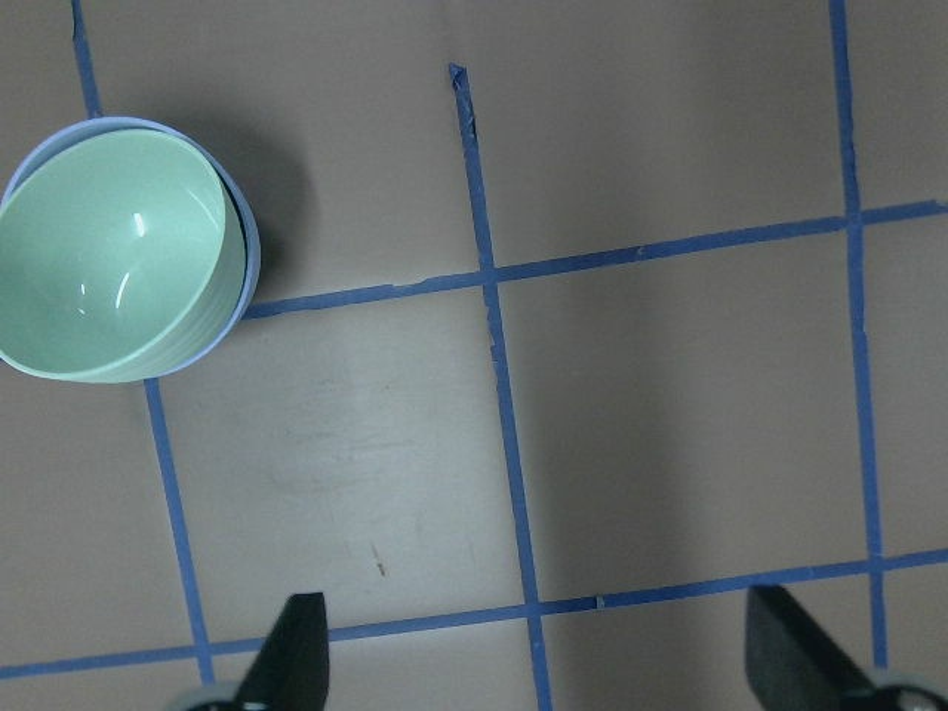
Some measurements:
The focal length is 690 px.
(1) Which way is the green bowl at x=123, y=259 from the hand, and how far along each of the hand's axes, in cm?
Solution: 24.9 cm left; 8.9 cm up; 30.3 cm forward
